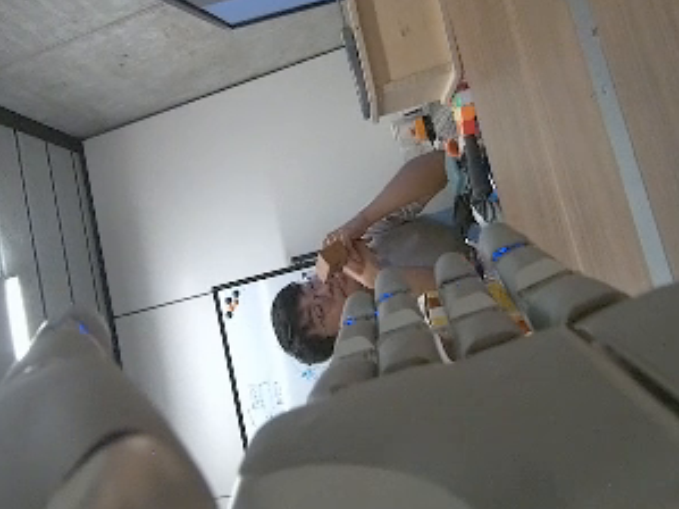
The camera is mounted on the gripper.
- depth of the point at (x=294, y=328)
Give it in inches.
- 52.0 inches
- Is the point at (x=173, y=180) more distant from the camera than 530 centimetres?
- no
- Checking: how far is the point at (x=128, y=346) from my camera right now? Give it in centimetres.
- 240.7 centimetres
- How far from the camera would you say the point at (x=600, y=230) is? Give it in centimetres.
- 30.8 centimetres
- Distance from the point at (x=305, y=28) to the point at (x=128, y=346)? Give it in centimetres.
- 162.0 centimetres
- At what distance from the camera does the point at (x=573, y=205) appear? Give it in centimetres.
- 33.9 centimetres
